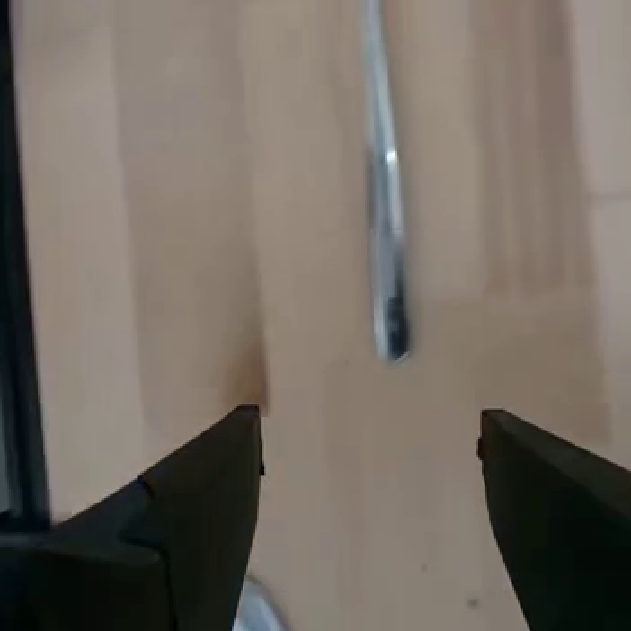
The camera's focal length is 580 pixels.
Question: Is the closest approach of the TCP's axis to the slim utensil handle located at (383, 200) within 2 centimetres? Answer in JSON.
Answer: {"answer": false}

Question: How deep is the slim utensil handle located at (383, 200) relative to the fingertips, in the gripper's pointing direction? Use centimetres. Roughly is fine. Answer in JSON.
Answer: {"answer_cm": 7}

